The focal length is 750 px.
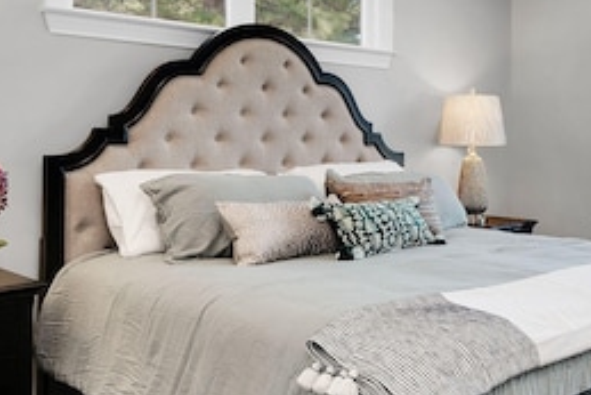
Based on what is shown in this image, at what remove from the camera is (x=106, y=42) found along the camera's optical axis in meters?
3.52

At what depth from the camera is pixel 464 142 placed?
14.9 ft

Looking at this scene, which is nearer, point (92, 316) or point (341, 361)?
point (341, 361)

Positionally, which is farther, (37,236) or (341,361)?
(37,236)

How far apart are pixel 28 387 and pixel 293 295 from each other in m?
1.22

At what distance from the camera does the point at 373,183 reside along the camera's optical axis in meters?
3.48

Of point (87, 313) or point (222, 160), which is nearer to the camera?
point (87, 313)

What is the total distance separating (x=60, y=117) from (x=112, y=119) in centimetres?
20

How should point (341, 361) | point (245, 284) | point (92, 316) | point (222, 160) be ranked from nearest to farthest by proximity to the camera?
point (341, 361) < point (245, 284) < point (92, 316) < point (222, 160)

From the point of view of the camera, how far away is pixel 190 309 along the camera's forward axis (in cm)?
242

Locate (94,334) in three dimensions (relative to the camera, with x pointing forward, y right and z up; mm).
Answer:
(2901, -674, -468)

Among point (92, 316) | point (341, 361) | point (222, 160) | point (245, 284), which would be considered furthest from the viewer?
point (222, 160)

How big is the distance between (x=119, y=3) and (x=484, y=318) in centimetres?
245

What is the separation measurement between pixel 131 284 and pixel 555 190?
10.5 ft

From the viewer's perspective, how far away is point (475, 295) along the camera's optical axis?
2136 millimetres

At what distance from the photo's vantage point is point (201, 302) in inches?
94.5

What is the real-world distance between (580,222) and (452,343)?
11.1 feet

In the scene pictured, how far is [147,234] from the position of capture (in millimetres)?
3226

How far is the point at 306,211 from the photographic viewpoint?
310cm

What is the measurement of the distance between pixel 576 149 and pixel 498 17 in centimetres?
111

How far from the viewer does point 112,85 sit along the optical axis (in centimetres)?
354

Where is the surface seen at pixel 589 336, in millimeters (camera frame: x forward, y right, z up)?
(2024, 820, -392)

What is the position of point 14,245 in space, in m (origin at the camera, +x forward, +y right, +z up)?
(3.38, -1.09, -0.18)
